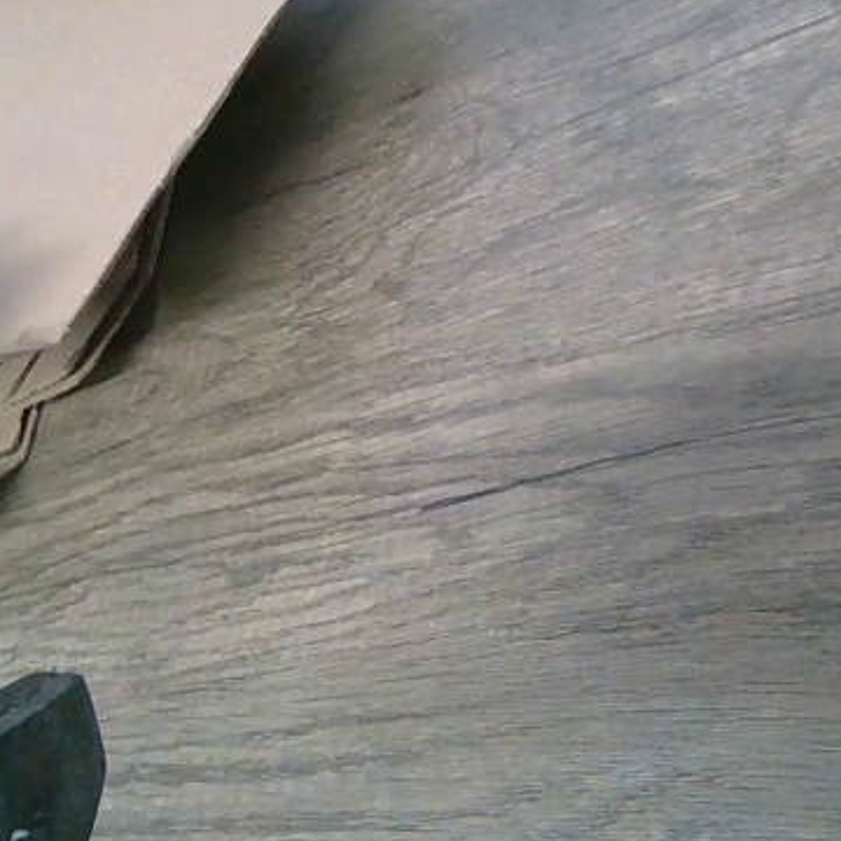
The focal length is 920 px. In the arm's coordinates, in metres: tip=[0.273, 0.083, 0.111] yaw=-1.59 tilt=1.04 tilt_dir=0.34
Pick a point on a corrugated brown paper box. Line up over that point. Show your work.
Corrugated brown paper box: at (66, 66)
Going straight down, the gripper lands at: (791, 804)
Offset right in the image ≈ -0.247 m
Offset up in the image ≈ 0.290 m
Image right, in the arm's axes = (cos(yaw), sin(yaw)) = (cos(-1.59), sin(-1.59)) = (-0.019, -1.000)
Image up, in the arm's axes = (-sin(yaw), cos(yaw)) = (1.000, -0.019)
Move = offset right * image right + offset up * image up = -0.247 * (-0.019, -1.000) + 0.290 * (1.000, -0.019) = (0.295, 0.241) m
New position = tip + move = (0.273, 0.083) + (0.295, 0.241) = (0.568, 0.324) m
Distance to move = sqrt(0.295^2 + 0.241^2) = 0.381 m
Already lined up (within 0.02 m)? 0.381 >= 0.02, so no
